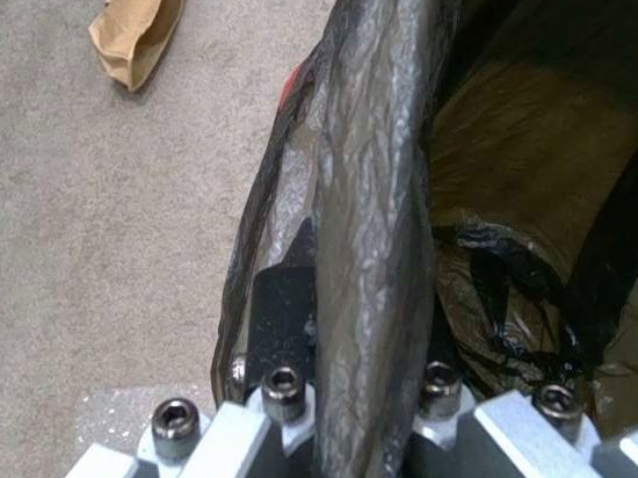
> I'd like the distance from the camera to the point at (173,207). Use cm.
Looks like 64.4 centimetres.
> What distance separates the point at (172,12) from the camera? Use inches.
The point at (172,12) sits about 30.0 inches away.
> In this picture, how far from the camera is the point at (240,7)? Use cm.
I'd estimate 79.9 centimetres.
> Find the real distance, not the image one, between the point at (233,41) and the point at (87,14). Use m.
Around 0.229 metres, point to point.
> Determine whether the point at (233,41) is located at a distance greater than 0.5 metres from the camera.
Yes
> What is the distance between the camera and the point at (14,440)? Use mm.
522 millimetres.
